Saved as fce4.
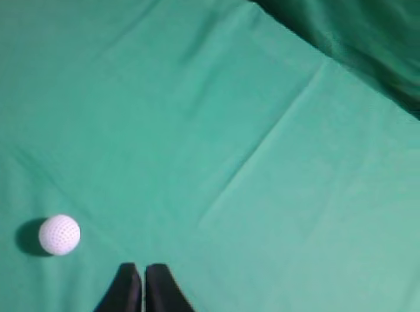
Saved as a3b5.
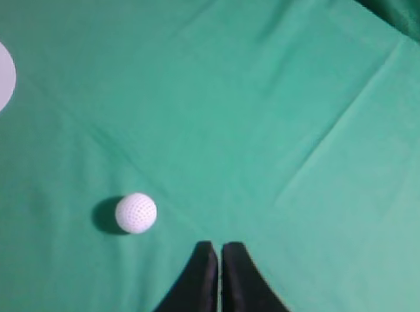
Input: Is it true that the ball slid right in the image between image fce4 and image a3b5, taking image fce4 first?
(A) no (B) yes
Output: B
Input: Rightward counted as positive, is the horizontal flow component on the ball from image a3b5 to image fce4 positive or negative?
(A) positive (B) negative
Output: B
